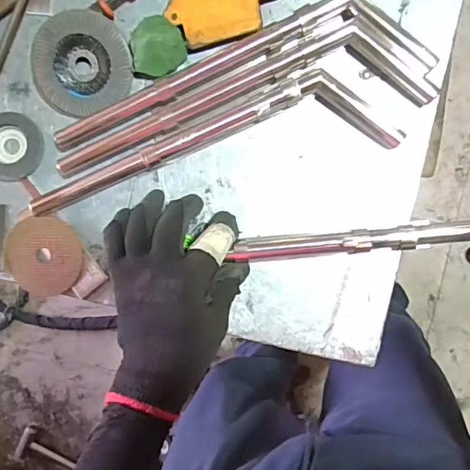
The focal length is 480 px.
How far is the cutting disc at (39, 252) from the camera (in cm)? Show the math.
Edges: (43, 216), (43, 297)
Actual span: about 8.3 cm
Span in the image = 297 - 216 = 81 px
Distance = focal length * actual span / span in the image = 480 * 8.3 / 81 = 49.2 cm
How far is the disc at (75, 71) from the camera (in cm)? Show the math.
Edges: (80, 9), (80, 119)
Actual span: about 10.4 cm
Span in the image = 119 - 9 = 110 px
Distance = focal length * actual span / span in the image = 480 * 10.4 / 110 = 45.4 cm
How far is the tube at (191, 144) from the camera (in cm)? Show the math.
Edges: (32, 203), (405, 135)
Actual span: about 35.4 cm
Span in the image = sqrt((405 - 32)^2 + (203 - 135)^2) = 379 px
Distance = focal length * actual span / span in the image = 480 * 35.4 / 379 = 44.8 cm
